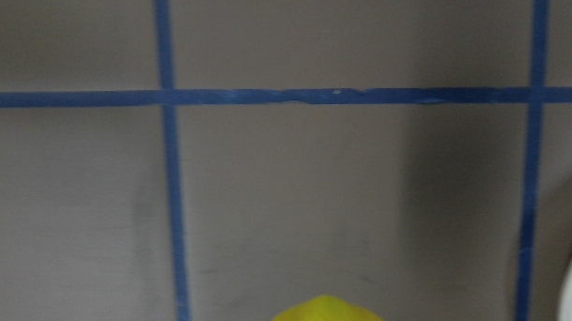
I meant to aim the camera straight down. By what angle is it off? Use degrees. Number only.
6
